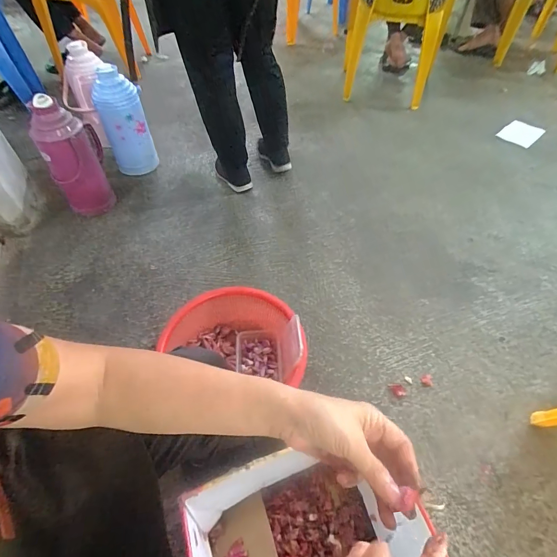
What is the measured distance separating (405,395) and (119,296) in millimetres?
846

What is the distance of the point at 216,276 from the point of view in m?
1.080

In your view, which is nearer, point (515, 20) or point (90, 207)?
point (90, 207)

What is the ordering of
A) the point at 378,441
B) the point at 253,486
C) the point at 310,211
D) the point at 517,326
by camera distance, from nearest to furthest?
the point at 378,441, the point at 253,486, the point at 517,326, the point at 310,211

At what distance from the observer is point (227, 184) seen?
4.356 ft

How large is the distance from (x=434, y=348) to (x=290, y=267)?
0.477 metres

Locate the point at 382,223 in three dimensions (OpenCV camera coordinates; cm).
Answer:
(36.9, -19.7, 122.0)

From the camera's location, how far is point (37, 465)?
390 mm

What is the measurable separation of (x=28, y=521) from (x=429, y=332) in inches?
36.08

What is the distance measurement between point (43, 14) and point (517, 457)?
266.6 cm

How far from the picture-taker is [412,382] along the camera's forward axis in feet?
2.861

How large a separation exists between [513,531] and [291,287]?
74.6cm

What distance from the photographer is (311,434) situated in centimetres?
32.5

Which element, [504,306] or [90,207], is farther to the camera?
[90,207]

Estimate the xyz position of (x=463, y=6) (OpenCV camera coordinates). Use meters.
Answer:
(1.143, -1.680, 2.125)

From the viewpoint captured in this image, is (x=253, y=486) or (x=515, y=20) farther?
(x=515, y=20)

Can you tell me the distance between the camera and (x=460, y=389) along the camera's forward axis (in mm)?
862

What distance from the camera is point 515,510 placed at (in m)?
0.716

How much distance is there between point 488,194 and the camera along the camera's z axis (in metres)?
1.336

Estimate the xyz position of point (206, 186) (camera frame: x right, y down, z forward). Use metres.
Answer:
(-0.283, -0.363, 1.357)

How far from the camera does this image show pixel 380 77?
6.460 ft

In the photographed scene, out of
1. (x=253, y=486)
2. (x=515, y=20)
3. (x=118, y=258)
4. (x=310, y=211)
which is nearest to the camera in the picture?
(x=253, y=486)
